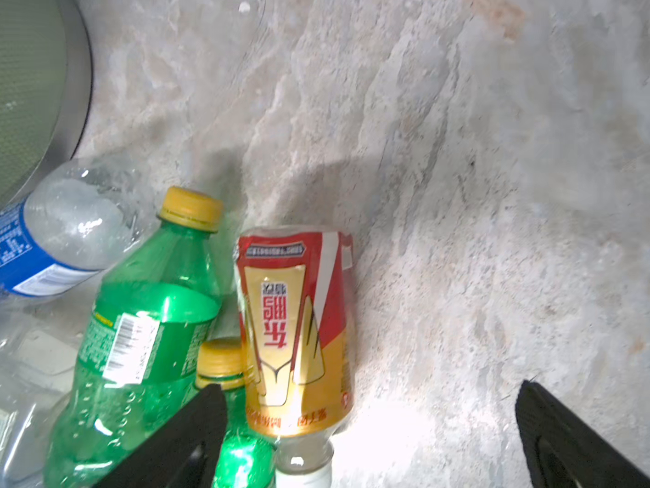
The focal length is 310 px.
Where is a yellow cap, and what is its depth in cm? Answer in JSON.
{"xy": [190, 208], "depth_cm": 17.2}
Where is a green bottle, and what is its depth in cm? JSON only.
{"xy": [245, 466], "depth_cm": 16.1}
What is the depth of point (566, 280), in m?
0.19
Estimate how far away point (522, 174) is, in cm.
19.2
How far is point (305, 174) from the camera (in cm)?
20.9
